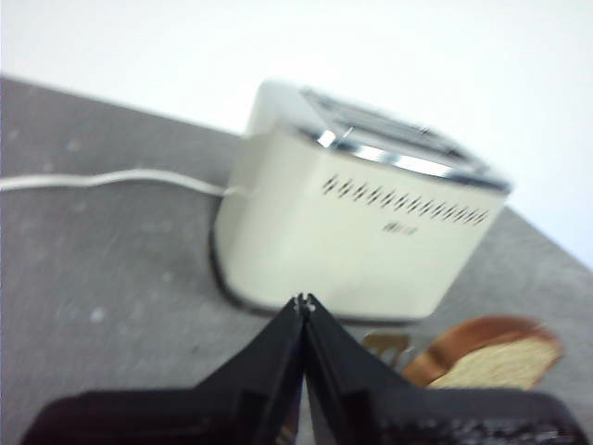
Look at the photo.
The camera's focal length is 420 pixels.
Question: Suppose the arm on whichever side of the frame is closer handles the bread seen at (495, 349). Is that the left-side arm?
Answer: No.

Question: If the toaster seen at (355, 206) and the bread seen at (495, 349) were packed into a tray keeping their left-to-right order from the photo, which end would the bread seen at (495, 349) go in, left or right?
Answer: Right.

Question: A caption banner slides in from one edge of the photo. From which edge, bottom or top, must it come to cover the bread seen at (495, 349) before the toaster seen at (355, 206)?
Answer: Bottom.

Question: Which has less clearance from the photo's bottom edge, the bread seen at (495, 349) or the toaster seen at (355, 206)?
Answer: The bread.

